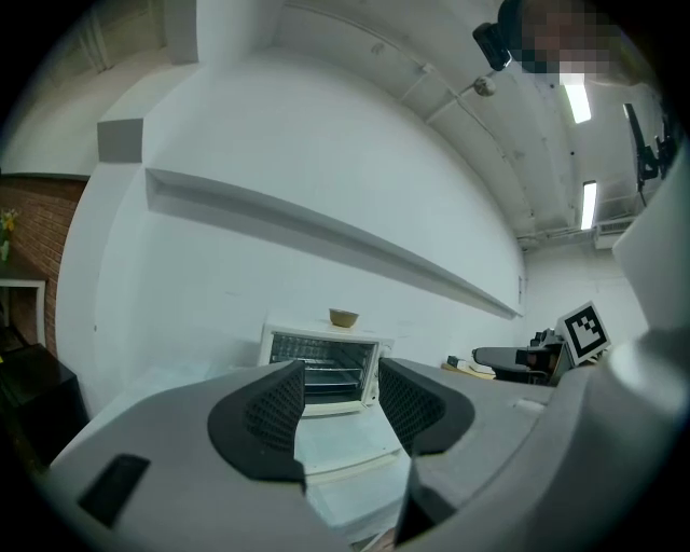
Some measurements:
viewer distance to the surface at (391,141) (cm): 93
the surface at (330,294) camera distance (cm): 84
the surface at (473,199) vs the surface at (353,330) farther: surface at (473,199)
